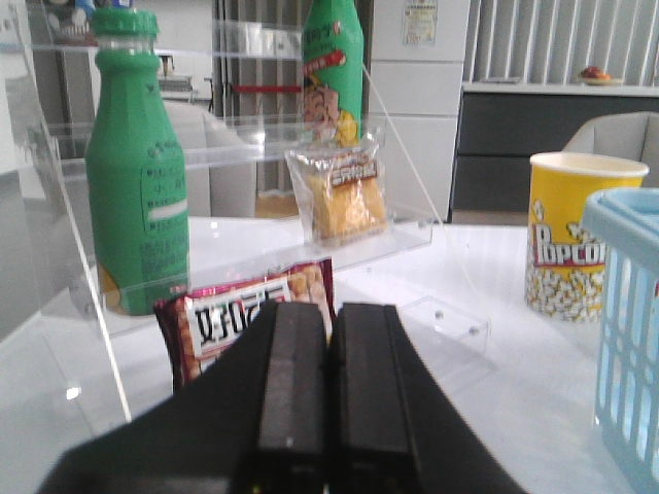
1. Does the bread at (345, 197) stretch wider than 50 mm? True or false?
True.
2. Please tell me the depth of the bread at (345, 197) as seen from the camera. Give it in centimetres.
That's 49.2 cm.
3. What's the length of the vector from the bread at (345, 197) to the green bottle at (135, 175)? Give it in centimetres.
Approximately 21.2 cm.
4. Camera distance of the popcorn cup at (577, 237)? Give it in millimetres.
554 mm or so.
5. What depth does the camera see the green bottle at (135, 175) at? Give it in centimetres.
It's about 33.6 cm away.
